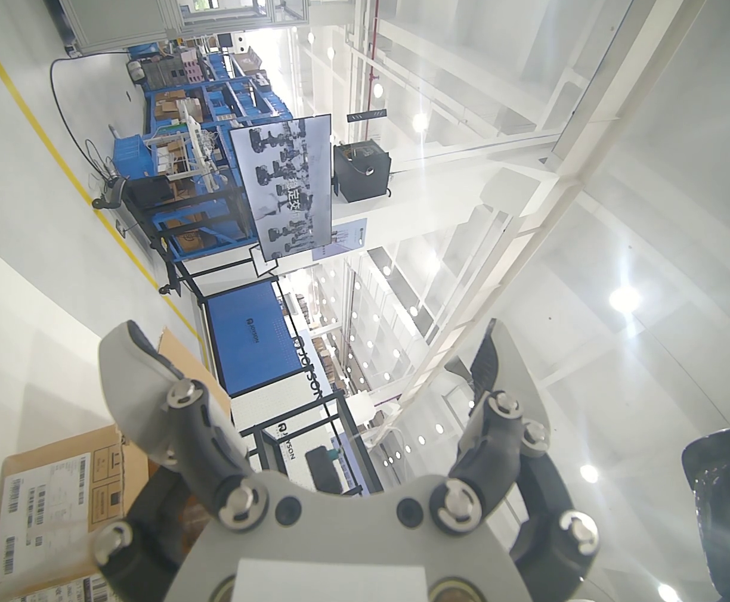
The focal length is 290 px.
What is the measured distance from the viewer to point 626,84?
3607 mm

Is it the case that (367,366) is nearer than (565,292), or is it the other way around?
(565,292)

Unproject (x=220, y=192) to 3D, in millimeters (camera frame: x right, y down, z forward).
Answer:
(-1296, -978, 2498)

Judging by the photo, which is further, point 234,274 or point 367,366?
point 367,366

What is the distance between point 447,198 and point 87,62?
4.22 meters

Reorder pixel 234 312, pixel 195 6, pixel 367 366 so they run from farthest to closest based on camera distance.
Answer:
pixel 367 366 > pixel 234 312 > pixel 195 6

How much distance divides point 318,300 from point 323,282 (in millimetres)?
390

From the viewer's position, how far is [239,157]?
222.3 cm

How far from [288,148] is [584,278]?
4.33 metres

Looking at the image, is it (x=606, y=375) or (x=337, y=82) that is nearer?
(x=606, y=375)

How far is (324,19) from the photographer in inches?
154.88

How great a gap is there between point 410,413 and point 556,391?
118.99 inches

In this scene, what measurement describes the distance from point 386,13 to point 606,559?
8.78 metres

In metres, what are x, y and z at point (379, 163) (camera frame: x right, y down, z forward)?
(0.182, -1.717, 3.608)

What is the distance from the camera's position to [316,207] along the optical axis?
2918 millimetres

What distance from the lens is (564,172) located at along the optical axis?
432.7cm

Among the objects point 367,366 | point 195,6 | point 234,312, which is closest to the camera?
point 195,6

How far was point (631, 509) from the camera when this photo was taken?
3586 millimetres

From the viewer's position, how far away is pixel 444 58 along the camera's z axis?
4111 millimetres

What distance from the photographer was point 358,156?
11.566 ft

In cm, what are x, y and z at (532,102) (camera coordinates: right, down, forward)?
(238.6, -281.5, 406.0)

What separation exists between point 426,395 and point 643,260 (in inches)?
167.92

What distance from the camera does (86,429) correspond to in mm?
383
